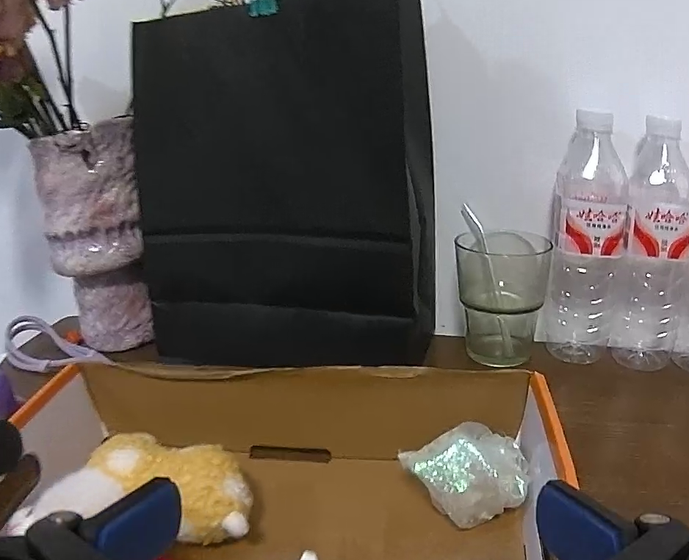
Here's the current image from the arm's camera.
Which is farther from the spot the photo was taken from, the spot at pixel (36, 148) or the spot at pixel (20, 215)?
the spot at pixel (20, 215)
How far into the scene is the spot at pixel (668, 466), counting from the camera?
31.8cm
camera distance: the spot at pixel (300, 140) less than the spot at pixel (95, 197)? Answer yes or no.
yes
Straight-line distance, the spot at pixel (95, 197) to the spot at pixel (20, 215)?
29.3cm
What depth would a depth sensor at the camera report for the spot at pixel (149, 67)?
43.3cm
Less than 100cm between the lens and the spot at pixel (248, 334)? Answer yes or no.
yes
Distance of the spot at pixel (36, 148) relative to the spot at pixel (668, 466)?
61.2cm
